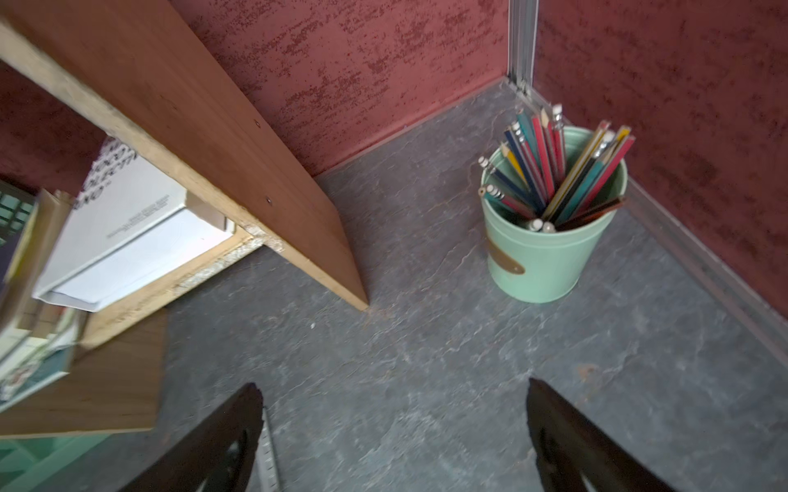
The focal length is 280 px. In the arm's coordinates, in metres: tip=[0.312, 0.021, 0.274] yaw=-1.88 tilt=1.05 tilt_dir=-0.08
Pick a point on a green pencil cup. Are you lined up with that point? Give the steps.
Green pencil cup: at (549, 251)
Going straight down, the gripper lands at: (476, 415)
Offset right in the picture ≈ 0.086 m
Offset up in the picture ≈ 0.104 m
Picture right, in the arm's axes = (cos(yaw), sin(yaw)) = (cos(-1.88), sin(-1.88)) = (-0.304, -0.953)
Picture up, in the arm's axes = (-sin(yaw), cos(yaw)) = (0.953, -0.304)
Move = offset right × picture right + offset up × picture up = 0.086 × (-0.304, -0.953) + 0.104 × (0.953, -0.304) = (0.073, -0.114) m
New position = tip + move = (0.312, 0.021) + (0.073, -0.114) = (0.385, -0.093) m
Distance to move = √(0.073² + (-0.114)²) = 0.135 m
Lined up (within 0.02 m)? 0.135 ≥ 0.02, so no
